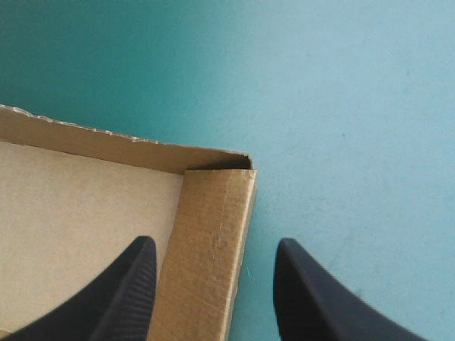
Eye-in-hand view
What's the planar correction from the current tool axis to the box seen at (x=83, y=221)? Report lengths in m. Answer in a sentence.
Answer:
It's 0.119 meters to the left and 0.097 meters down in the gripper's frame.
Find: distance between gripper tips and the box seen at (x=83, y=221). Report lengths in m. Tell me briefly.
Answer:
Around 0.254 meters, I'd say.
